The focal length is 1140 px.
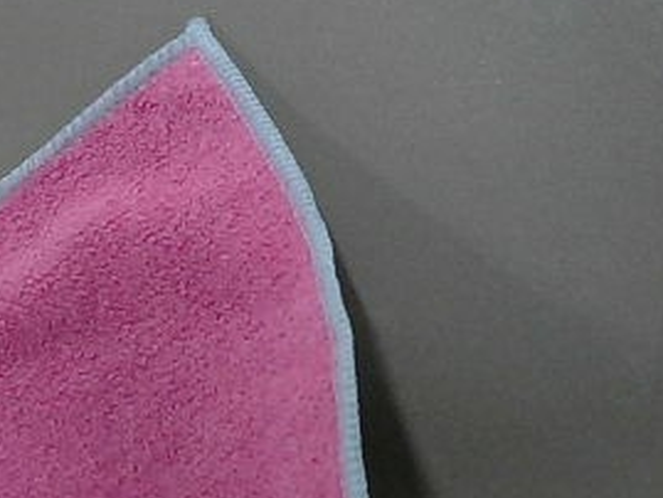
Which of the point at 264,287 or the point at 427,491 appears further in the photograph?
the point at 264,287

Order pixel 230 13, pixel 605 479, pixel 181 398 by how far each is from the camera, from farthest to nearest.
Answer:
pixel 230 13 → pixel 181 398 → pixel 605 479

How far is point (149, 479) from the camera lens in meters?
0.281

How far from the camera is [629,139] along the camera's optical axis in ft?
0.865

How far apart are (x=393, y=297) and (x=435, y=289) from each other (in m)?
0.011

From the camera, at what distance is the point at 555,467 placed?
0.253m

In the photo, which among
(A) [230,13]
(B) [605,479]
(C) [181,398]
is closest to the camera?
(B) [605,479]

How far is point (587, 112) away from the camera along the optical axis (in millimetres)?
269

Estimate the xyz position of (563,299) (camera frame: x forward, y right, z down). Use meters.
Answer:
(0.261, 0.053, 0.011)

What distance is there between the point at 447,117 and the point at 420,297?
0.046 meters

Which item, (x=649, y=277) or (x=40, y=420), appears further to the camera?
(x=40, y=420)

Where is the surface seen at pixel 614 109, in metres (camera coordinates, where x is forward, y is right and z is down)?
(0.267, 0.066, -0.033)

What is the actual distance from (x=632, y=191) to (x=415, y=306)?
0.057 m

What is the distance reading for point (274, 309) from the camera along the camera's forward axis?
283 millimetres

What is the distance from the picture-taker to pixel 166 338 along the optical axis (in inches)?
11.43

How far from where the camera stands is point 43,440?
0.964 feet

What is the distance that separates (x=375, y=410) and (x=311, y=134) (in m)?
0.074

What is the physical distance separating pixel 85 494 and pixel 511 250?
12.2 cm

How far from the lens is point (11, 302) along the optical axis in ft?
1.008

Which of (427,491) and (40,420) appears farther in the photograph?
(40,420)

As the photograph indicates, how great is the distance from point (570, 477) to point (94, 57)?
179 millimetres

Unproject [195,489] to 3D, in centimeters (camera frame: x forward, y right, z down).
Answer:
(27.6, -3.3, 5.8)

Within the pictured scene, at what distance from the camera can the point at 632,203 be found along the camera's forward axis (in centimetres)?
26.0
